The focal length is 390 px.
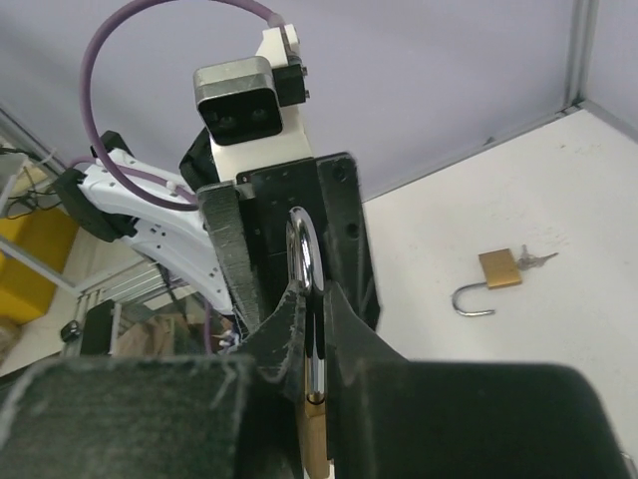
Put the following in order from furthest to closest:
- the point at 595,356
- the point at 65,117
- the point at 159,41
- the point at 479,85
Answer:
1. the point at 479,85
2. the point at 65,117
3. the point at 159,41
4. the point at 595,356

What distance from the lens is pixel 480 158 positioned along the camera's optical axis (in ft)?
2.69

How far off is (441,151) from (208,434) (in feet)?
3.12

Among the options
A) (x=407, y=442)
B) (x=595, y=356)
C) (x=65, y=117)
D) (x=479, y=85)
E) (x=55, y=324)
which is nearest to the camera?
(x=407, y=442)

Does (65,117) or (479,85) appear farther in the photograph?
(479,85)

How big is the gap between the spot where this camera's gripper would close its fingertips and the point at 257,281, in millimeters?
63

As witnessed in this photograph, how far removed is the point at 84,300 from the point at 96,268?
1643 millimetres

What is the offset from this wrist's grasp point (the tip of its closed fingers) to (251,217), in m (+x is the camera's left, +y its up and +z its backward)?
(0.037, 0.032, -0.068)

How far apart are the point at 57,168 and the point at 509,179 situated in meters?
0.86

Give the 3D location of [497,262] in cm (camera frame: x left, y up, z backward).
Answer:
(-29.3, -3.4, -63.8)

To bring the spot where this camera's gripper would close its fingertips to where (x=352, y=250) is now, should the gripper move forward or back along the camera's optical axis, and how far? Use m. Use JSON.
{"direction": "forward", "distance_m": 0.057}

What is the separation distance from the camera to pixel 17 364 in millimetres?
2132

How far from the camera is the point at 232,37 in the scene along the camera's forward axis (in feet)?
2.11

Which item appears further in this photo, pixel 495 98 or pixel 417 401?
pixel 495 98

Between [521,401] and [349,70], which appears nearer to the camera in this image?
[521,401]

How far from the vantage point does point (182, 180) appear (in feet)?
1.35

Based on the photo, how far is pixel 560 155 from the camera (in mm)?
749

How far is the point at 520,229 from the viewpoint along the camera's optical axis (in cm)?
67.7

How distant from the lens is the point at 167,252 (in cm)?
53.2

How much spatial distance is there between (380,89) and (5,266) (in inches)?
96.51

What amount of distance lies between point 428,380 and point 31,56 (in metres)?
0.79

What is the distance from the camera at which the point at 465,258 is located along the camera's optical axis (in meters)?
0.68

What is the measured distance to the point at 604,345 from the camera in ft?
1.70

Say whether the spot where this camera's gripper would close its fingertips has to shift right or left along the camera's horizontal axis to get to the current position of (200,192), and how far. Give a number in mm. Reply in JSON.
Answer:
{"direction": "left", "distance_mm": 64}

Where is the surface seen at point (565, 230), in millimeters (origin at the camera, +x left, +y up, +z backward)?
(-411, 21, -645)

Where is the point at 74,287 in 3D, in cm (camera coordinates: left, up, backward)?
(146.6, -27.1, -228.8)

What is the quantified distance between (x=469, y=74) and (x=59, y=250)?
9.163ft
